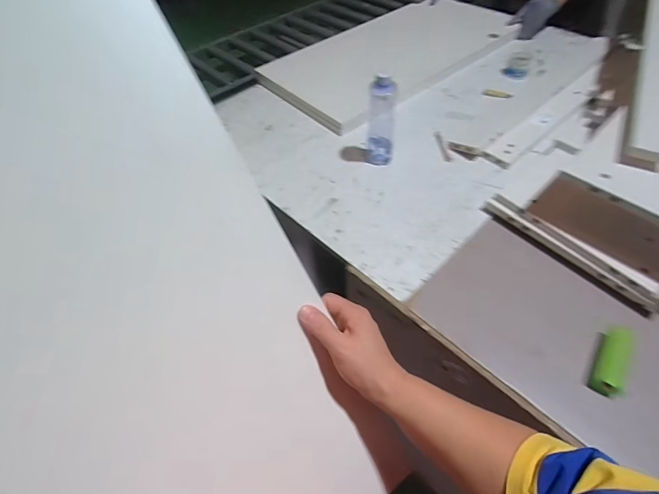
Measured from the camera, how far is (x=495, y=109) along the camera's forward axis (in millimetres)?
995

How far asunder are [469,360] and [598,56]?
105.9 centimetres

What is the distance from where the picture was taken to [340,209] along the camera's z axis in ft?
2.680

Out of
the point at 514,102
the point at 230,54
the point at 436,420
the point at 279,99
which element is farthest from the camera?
the point at 230,54

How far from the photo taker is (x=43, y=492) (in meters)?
0.474

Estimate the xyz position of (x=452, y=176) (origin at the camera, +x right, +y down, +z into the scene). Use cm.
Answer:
(28.0, -16.0, 85.7)

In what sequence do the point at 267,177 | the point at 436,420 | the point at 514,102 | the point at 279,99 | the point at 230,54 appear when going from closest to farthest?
the point at 436,420
the point at 267,177
the point at 514,102
the point at 279,99
the point at 230,54

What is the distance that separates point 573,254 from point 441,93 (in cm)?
61.2

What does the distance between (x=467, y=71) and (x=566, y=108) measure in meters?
0.309

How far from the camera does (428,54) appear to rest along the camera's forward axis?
1205 millimetres

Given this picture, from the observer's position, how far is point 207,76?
7.403 ft

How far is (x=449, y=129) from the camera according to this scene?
3.146 ft

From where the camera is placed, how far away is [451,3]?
53.33 inches

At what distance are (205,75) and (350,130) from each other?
1.654 metres

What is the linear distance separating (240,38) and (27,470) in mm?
2661

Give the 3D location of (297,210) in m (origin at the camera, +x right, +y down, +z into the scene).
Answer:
(-0.068, -0.079, 0.817)

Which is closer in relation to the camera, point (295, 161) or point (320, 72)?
point (295, 161)

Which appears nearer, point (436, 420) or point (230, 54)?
point (436, 420)

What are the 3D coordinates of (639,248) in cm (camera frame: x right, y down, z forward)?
(55.8, 0.2, 67.3)

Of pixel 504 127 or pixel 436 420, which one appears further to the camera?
pixel 504 127

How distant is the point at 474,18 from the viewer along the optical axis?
127.9cm

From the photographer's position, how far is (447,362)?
648 mm

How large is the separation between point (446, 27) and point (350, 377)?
1304 millimetres
